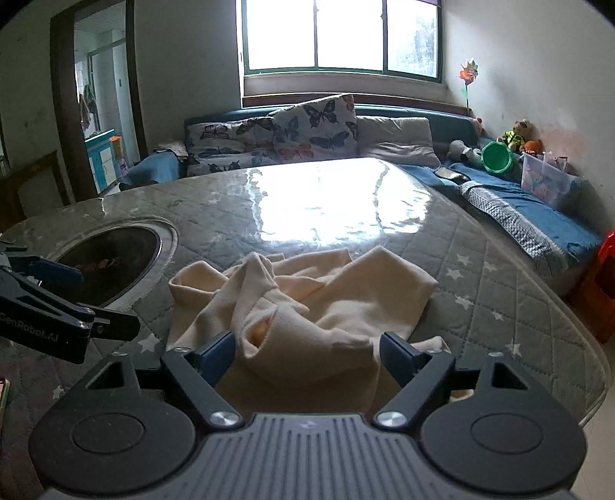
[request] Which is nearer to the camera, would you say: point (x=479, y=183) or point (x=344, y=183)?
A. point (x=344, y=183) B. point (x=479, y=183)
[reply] A. point (x=344, y=183)
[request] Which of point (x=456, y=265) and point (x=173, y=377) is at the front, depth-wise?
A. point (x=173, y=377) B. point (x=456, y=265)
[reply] A. point (x=173, y=377)
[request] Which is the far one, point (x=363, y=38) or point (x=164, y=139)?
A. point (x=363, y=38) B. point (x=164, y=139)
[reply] A. point (x=363, y=38)
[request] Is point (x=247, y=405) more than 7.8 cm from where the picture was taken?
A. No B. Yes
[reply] B. Yes
